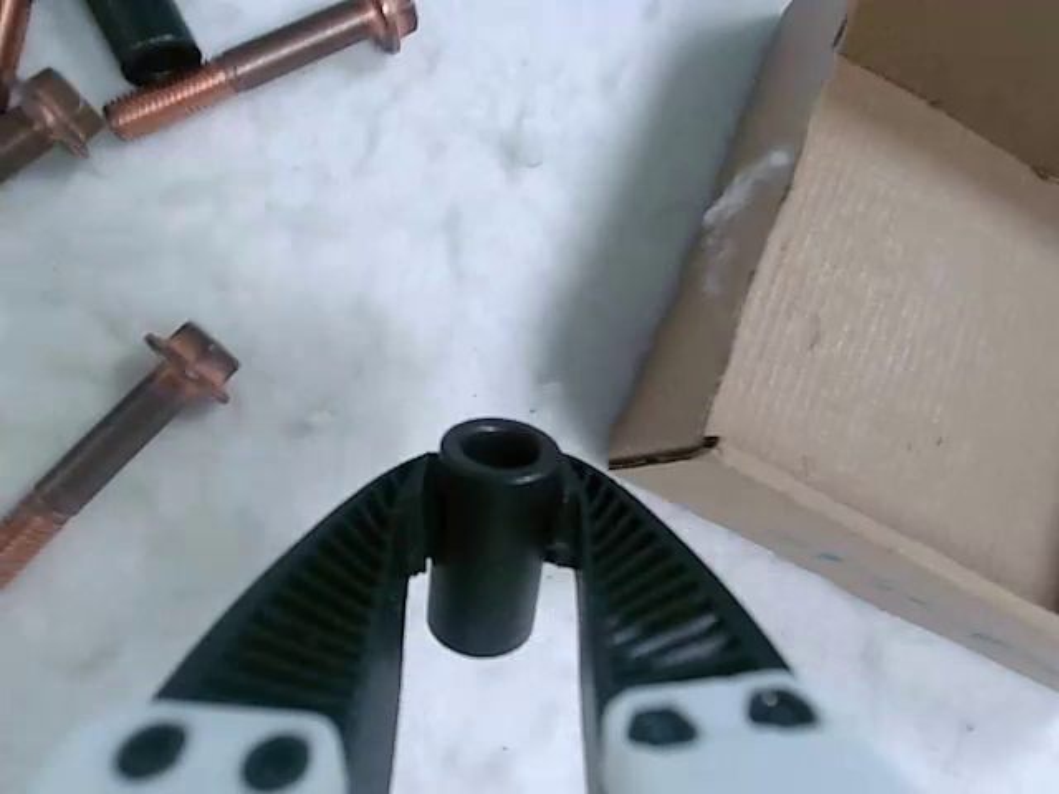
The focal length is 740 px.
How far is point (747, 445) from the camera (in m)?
0.18
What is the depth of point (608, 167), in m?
0.19
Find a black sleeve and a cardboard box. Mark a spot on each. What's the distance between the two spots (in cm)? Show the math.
Black sleeve: pixel (493, 533), depth ≈ 11.6 cm
Cardboard box: pixel (894, 331), depth ≈ 19.9 cm
Difference across the image ≈ 10.8 cm
Depth difference = 19.9 - 11.6 = 8.3 cm
Total distance = sqrt(difference across the image^2 + depth difference^2) = sqrt(10.8^2 + 8.3^2) = 13.6 cm
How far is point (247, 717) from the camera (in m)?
0.07
